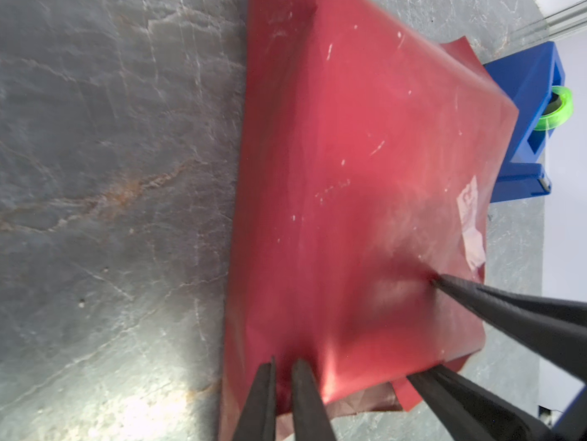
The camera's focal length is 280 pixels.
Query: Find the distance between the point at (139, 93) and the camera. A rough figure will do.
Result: 13cm, roughly.
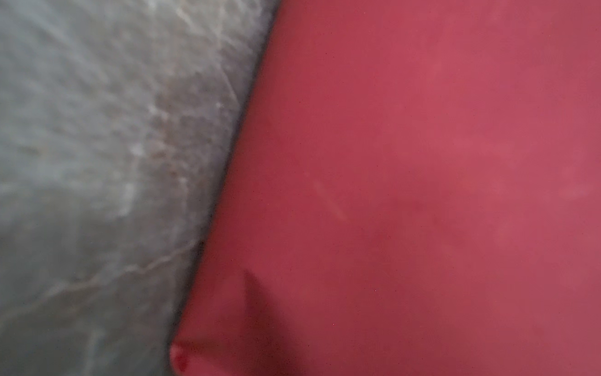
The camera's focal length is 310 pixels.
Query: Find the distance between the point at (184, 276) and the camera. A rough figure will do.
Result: 6cm, roughly.
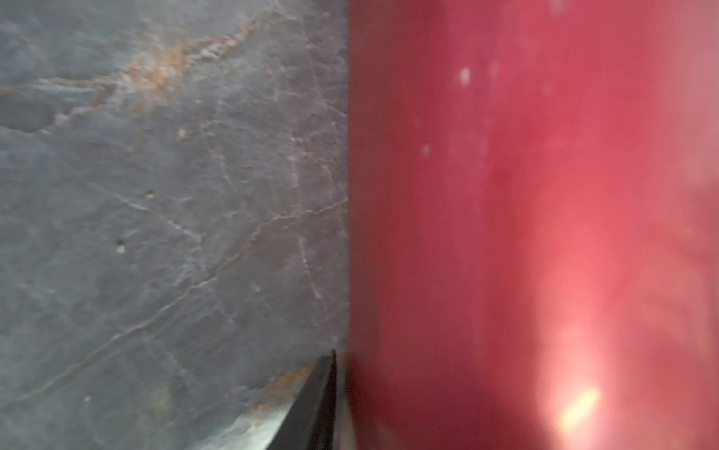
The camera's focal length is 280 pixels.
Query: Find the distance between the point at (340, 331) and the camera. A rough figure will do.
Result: 11cm, roughly.
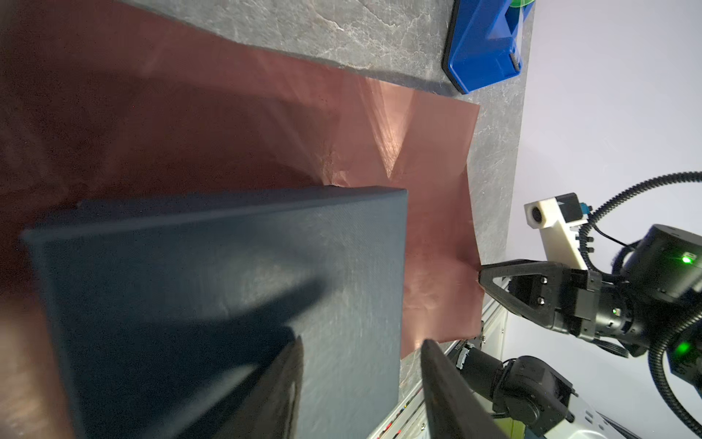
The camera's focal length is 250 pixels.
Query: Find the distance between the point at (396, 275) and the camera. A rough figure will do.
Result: 14cm, roughly.
